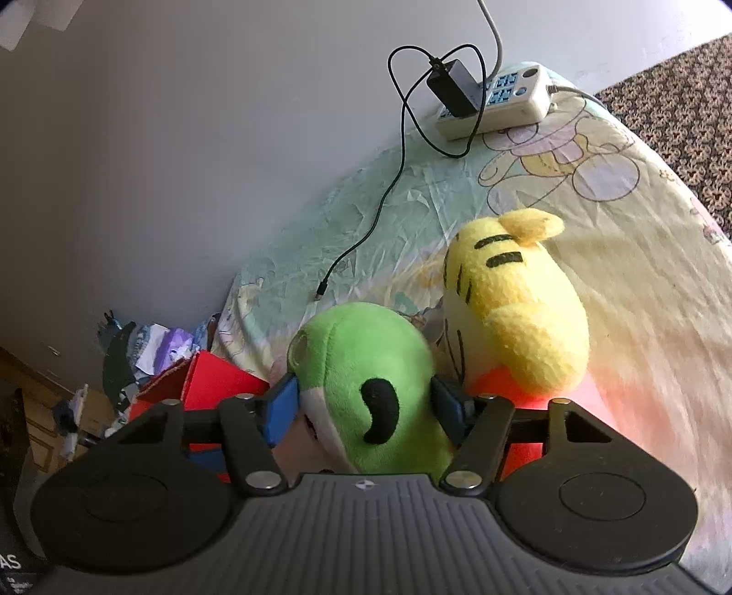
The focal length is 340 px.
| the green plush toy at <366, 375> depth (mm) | 124 |
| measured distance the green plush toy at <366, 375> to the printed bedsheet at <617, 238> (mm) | 214 |
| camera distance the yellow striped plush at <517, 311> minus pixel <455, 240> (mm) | -49 |
